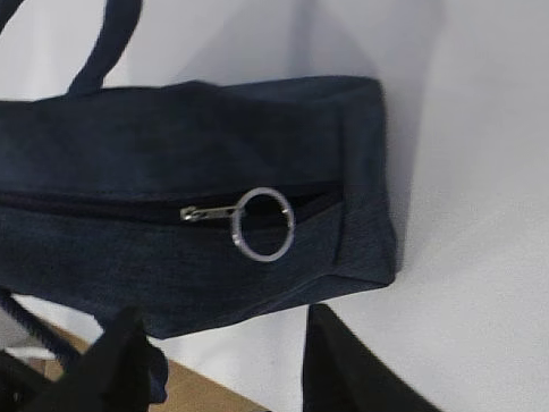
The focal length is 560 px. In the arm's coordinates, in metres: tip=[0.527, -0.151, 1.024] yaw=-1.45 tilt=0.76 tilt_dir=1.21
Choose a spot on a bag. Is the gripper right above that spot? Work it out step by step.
Bag: at (204, 204)
Spot straight below the gripper: (502, 233)
Gap right in the image ≈ -0.076 m
Gap up in the image ≈ 0.023 m
Image right, in the arm's axes = (cos(yaw), sin(yaw)) = (cos(-1.45), sin(-1.45)) = (0.121, -0.993)
Image up, in the arm's axes = (-sin(yaw), cos(yaw)) = (0.993, 0.121)
Move = gap right × image right + gap up × image up = -0.076 × (0.121, -0.993) + 0.023 × (0.993, 0.121) = (0.014, 0.078) m
New position = tip + move = (0.527, -0.151) + (0.014, 0.078) = (0.541, -0.073) m
Distance to move = √(0.014² + 0.078²) = 0.079 m
Lined up (within 0.02 m)? 0.079 ≥ 0.02, so no
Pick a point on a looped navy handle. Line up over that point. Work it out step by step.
Looped navy handle: at (124, 6)
Spot straight below the gripper: (502, 233)
Gap right in the image ≈ -0.108 m
Gap up in the image ≈ 0.105 m
Image right, in the arm's axes = (cos(yaw), sin(yaw)) = (cos(-1.45), sin(-1.45)) = (0.121, -0.993)
Image up, in the arm's axes = (-sin(yaw), cos(yaw)) = (0.993, 0.121)
Move = gap right × image right + gap up × image up = -0.108 × (0.121, -0.993) + 0.105 × (0.993, 0.121) = (0.091, 0.120) m
New position = tip + move = (0.527, -0.151) + (0.091, 0.120) = (0.618, -0.031) m
Distance to move = √(0.091² + 0.120²) = 0.151 m
Lined up to begin with (within 0.02 m)? 0.151 ≥ 0.02, so no
